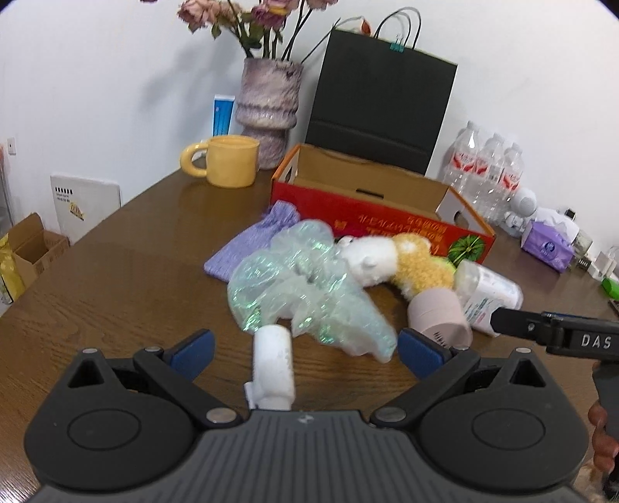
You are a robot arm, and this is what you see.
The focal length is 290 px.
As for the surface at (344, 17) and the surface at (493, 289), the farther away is the surface at (344, 17).
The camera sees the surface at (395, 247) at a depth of 31 cm.
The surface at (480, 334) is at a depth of 29 cm.
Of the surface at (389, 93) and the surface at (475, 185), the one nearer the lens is the surface at (389, 93).
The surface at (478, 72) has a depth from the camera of 48 cm.
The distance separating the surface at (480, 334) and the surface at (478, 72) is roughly 60 cm.
